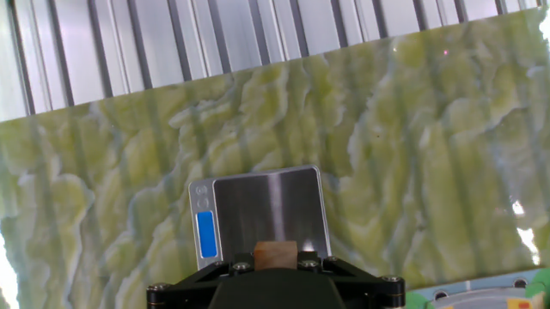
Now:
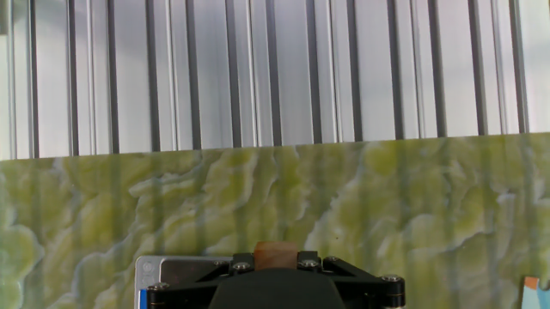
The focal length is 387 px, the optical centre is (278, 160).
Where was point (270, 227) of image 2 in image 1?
[311, 137]
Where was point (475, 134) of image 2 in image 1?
[495, 14]
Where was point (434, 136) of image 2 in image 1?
[456, 21]
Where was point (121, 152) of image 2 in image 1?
[154, 86]
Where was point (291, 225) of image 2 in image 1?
[331, 131]
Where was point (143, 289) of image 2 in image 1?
[199, 212]
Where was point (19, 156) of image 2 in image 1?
[54, 107]
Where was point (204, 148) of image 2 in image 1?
[234, 71]
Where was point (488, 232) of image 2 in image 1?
[523, 106]
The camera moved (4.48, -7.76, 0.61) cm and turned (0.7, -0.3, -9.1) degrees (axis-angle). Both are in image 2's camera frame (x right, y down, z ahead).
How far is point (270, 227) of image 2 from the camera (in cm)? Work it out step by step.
Same point in image 1: (311, 137)
Lens distortion: small
Without the rotation = (311, 137) rotated by (-0.7, 0.3, 9.1) degrees = (316, 147)
Disparity in y = 147 − 227 = -80 px
Pixels from centre = 147 − 160 = -13 px
Depth = (focal length × move down − pixels from centre × move ahead) / disparity = (387 × (-7.76) − (-13) × 0.61) / (-80) = (-3003.12 − (-7.93)) / (-80) = -2995.19 / (-80) = 37.4 cm
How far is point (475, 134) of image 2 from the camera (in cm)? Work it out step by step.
Same point in image 1: (495, 14)
Lens distortion: small
Without the rotation = (495, 14) rotated by (-0.7, 0.3, 9.1) degrees = (517, 55)
Disparity in y = 55 − 134 = -79 px
Pixels from centre = 55 − 160 = -105 px
Depth = (focal length × move down − pixels from centre × move ahead) / disparity = (387 × (-7.76) − (-105) × 0.61) / (-79) = (-3003.12 − (-64.05)) / (-79) = -2939.07 / (-79) = 37.2 cm
